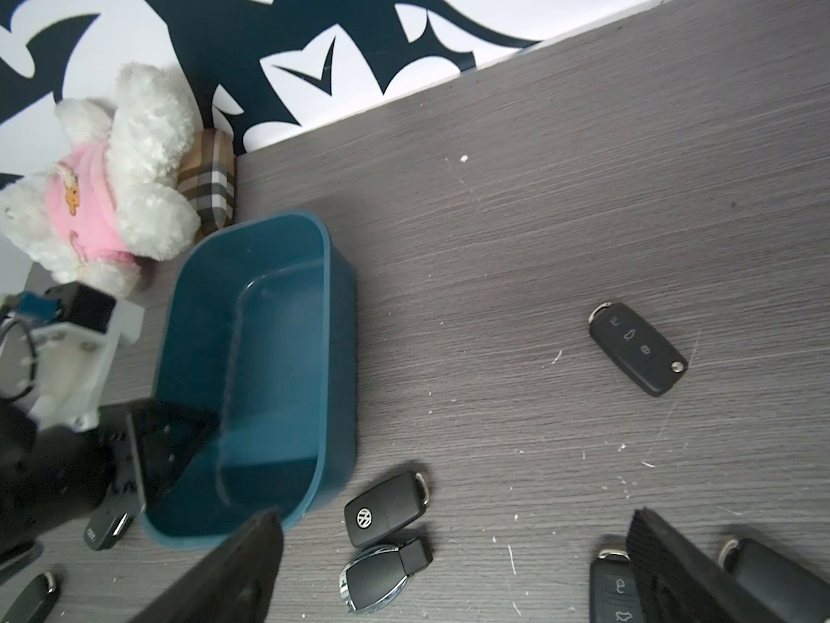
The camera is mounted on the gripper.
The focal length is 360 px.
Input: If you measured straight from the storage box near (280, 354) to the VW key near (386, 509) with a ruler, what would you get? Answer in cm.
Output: 18.3
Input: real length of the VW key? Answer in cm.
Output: 6.9
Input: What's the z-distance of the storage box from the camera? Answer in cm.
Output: 35.7
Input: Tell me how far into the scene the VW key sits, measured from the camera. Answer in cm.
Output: 27.1
